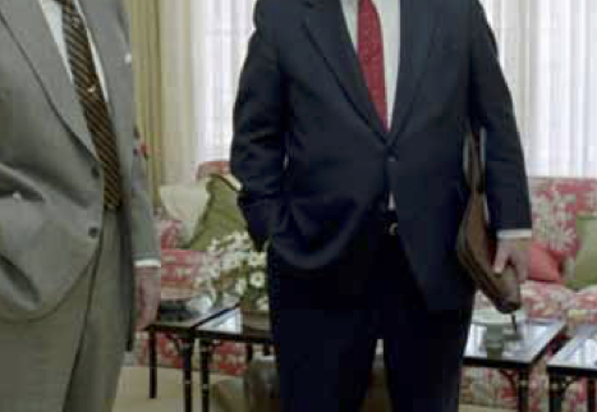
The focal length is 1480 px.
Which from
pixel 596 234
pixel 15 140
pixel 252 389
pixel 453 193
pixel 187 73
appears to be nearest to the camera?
pixel 15 140

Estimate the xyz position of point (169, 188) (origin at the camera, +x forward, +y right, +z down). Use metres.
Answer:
(7.48, -0.65, -0.09)

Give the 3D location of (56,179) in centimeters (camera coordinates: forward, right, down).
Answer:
(304, -50, -5)

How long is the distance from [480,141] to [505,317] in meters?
1.94

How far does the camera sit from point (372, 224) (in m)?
3.49

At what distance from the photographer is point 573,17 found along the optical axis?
23.3ft

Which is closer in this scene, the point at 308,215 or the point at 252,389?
the point at 308,215

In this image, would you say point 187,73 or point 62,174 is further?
point 187,73

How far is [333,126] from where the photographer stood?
3.51m

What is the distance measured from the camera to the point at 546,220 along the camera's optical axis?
22.5 ft

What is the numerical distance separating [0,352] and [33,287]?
176 millimetres

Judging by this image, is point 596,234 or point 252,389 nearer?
point 252,389

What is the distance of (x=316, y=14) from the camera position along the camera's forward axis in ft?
11.7

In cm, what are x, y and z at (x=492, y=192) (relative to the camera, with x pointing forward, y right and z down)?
(360, 46, -3)

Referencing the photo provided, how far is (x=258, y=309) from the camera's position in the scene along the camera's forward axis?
536 cm

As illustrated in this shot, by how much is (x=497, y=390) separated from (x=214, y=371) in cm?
127

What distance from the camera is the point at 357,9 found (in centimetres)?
360

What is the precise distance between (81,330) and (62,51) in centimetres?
60

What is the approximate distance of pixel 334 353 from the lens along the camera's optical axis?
3581mm

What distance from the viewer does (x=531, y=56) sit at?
23.5 feet

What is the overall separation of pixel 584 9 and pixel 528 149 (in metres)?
0.70

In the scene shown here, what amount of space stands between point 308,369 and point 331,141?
559 millimetres

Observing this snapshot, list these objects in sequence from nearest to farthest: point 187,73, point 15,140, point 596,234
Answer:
1. point 15,140
2. point 596,234
3. point 187,73
